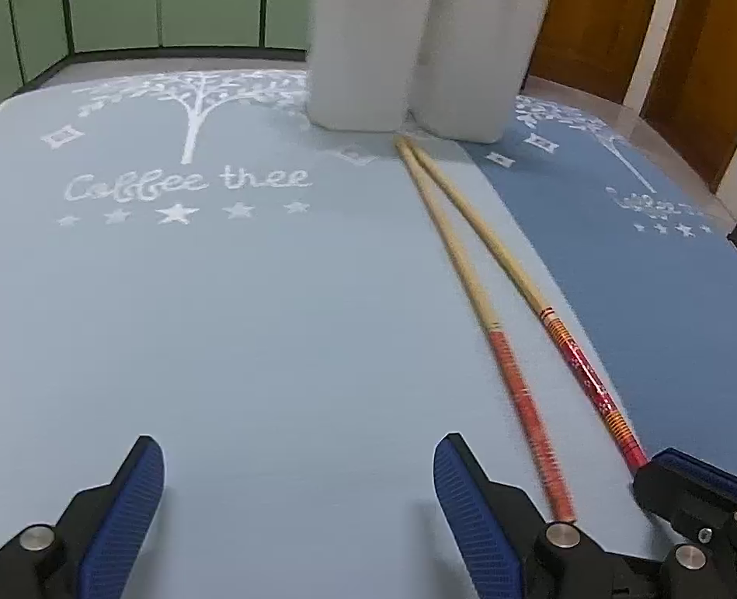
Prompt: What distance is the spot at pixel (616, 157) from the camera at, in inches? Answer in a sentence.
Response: From where the picture was taken, the spot at pixel (616, 157) is about 14.3 in away.

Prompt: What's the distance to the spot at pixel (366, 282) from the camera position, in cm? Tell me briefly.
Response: The spot at pixel (366, 282) sits 19.7 cm from the camera.

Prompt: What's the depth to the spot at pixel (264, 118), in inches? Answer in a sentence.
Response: The estimated depth of the spot at pixel (264, 118) from the camera is 11.5 in.

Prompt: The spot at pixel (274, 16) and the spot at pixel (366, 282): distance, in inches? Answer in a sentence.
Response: The actual distance between the spot at pixel (274, 16) and the spot at pixel (366, 282) is close to 78.4 in.

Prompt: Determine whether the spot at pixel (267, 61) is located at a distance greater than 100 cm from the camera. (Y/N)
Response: Y

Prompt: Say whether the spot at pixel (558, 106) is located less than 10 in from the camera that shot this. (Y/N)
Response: N

